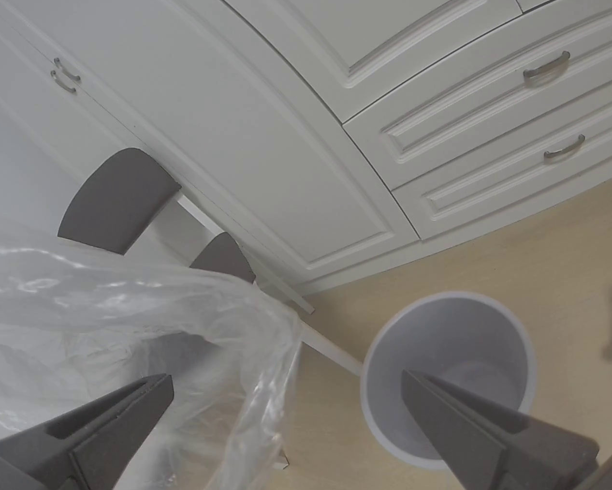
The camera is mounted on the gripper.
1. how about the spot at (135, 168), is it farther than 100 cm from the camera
no
